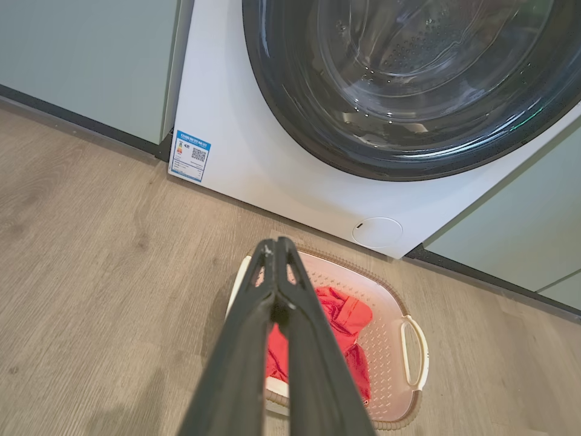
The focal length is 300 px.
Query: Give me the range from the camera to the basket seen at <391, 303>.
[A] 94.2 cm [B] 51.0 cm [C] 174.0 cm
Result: B
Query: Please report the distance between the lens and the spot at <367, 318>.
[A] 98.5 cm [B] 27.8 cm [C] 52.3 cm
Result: C
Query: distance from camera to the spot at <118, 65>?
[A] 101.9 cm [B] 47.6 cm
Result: B
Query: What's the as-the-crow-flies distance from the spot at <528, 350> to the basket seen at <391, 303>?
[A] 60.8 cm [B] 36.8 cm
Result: A
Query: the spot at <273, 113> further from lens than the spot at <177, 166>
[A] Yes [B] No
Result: B
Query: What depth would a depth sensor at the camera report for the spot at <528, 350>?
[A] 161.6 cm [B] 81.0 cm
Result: B
